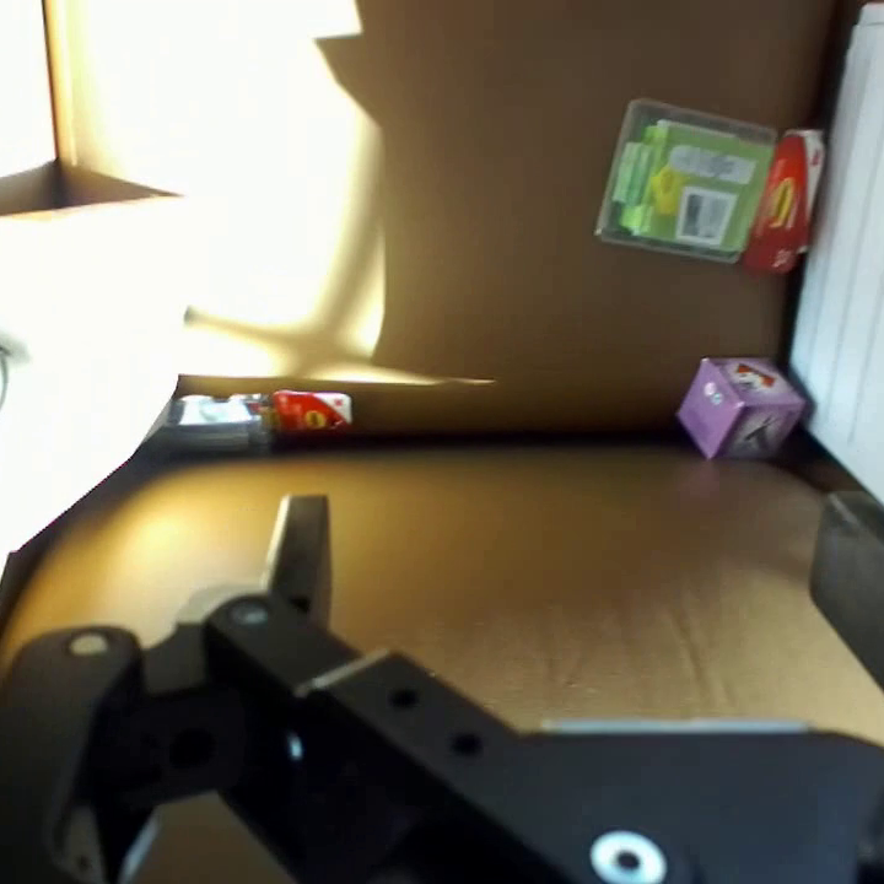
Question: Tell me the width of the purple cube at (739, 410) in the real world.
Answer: 9.5 cm

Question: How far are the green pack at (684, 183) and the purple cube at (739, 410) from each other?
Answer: 17.9 cm

